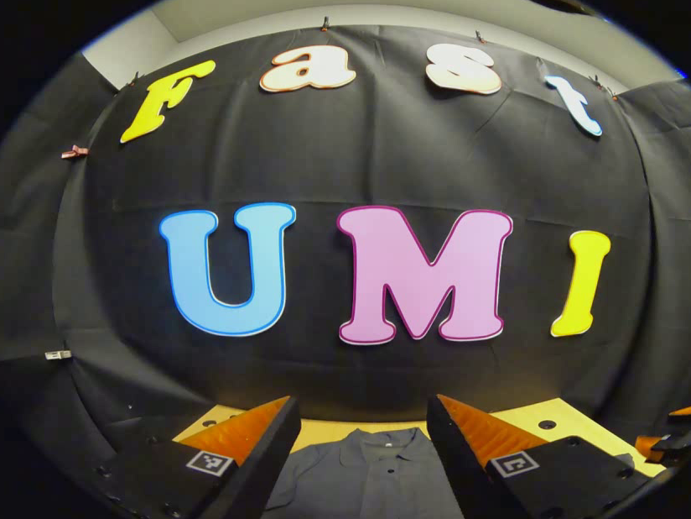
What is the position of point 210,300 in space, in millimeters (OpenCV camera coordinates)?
(-298, 95, 529)

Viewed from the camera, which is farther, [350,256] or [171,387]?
[171,387]

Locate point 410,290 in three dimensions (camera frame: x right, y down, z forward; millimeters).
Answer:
(125, 66, 502)

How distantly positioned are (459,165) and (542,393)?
28.77 inches

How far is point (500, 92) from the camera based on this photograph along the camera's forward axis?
1.568ft

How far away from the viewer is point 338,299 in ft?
1.702

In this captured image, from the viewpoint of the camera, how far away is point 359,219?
1.661ft

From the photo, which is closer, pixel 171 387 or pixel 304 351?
pixel 304 351

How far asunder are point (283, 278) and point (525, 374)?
64.2 cm

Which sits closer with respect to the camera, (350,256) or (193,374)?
(350,256)

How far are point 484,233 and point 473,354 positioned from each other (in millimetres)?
299

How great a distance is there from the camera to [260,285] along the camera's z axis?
0.524m

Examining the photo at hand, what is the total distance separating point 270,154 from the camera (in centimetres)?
52.2

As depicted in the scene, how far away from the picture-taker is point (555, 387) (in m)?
0.511

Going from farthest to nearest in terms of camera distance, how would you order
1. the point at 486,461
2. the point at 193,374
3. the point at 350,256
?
1. the point at 193,374
2. the point at 350,256
3. the point at 486,461

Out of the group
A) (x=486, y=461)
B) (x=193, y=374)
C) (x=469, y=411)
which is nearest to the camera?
(x=486, y=461)

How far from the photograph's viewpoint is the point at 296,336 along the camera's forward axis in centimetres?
53.5

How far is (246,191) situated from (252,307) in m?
0.276

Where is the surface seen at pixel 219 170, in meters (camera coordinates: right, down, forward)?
(-0.283, -0.227, 0.524)

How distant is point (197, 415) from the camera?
0.616 metres

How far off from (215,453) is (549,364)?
0.750 m

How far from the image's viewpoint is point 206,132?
1.707ft

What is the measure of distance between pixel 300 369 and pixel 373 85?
767 mm
